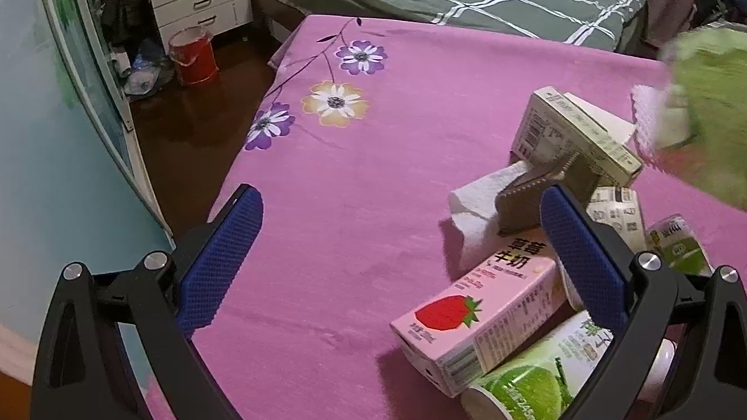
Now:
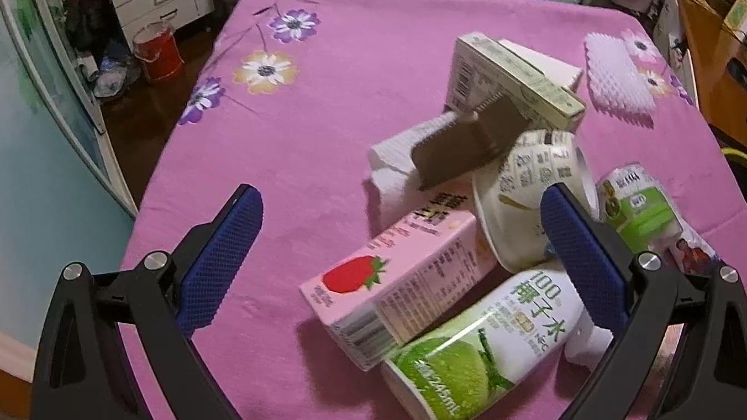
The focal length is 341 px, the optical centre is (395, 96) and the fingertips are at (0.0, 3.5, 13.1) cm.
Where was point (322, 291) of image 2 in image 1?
[420, 328]
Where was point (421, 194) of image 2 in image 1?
[501, 239]
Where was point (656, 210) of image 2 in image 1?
[692, 257]
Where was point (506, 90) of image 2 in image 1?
[576, 146]
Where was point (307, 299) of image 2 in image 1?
[403, 336]
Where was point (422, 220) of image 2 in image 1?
[505, 263]
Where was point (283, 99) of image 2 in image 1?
[355, 133]
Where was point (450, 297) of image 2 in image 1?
[528, 330]
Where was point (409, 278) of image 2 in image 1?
[502, 316]
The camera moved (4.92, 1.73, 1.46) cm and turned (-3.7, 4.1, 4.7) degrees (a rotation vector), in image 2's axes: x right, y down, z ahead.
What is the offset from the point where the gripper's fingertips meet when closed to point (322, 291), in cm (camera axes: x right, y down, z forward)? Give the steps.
In image 1: (420, 328)
Lens distortion: too large to triangulate
Depth by eye: about 15.0 cm
Right of the camera: about -3.7 cm
Down from the camera: about 10.0 cm
Offset = (right, down, depth) - fingertips = (-3.7, 10.0, 15.0) - (0.0, 3.5, 13.1) = (-3.7, 6.5, 1.9) cm
Between the fingers? no
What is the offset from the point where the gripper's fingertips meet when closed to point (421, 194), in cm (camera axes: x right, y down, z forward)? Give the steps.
In image 1: (501, 239)
Lens distortion: too large to triangulate
Depth by eye: about 21.6 cm
Right of the camera: about 1.7 cm
Down from the camera: about 6.5 cm
Offset = (right, down, depth) - fingertips = (1.7, 6.5, 21.6) - (0.0, 3.5, 13.1) = (1.7, 3.0, 8.5) cm
Between the fingers? no
